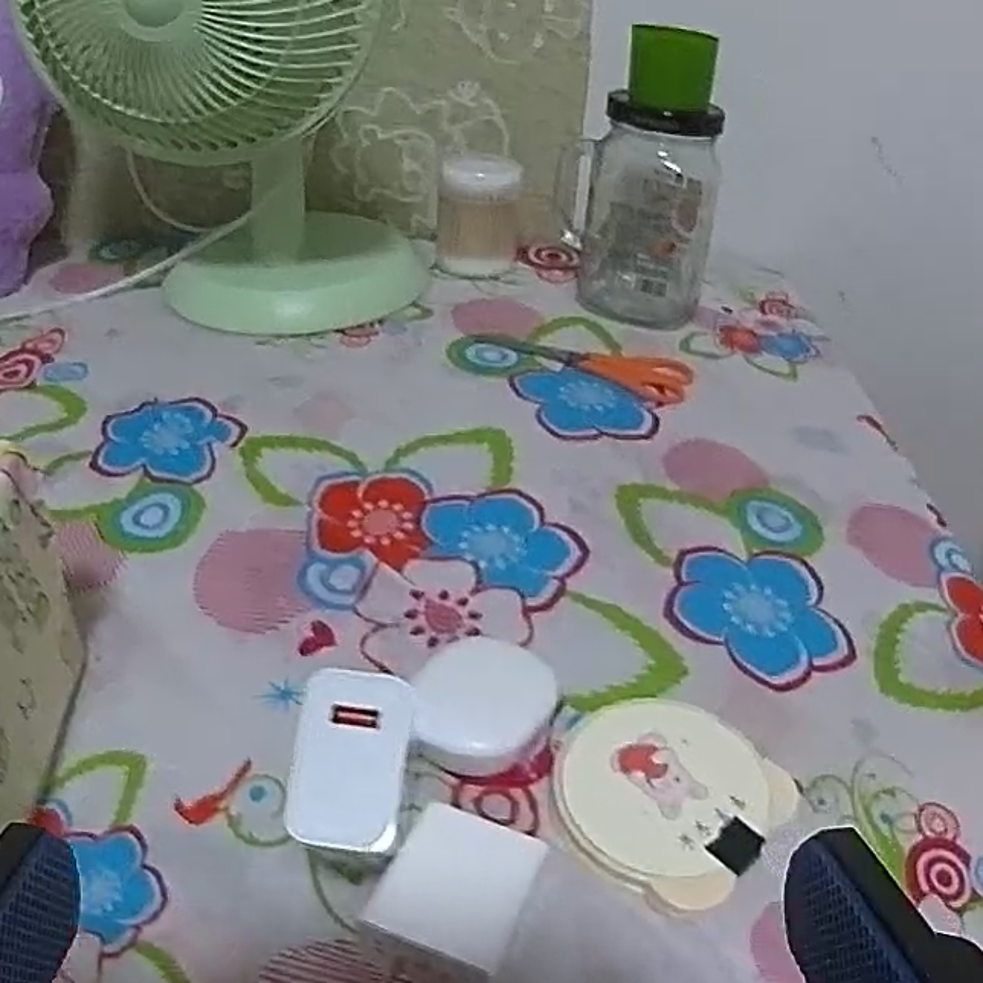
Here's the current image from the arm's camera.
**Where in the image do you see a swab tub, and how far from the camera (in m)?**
480,217, 0.59 m

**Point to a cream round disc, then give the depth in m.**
660,794, 0.29 m

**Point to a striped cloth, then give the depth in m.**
No striped cloth in view.

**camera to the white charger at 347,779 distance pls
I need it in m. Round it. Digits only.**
0.23

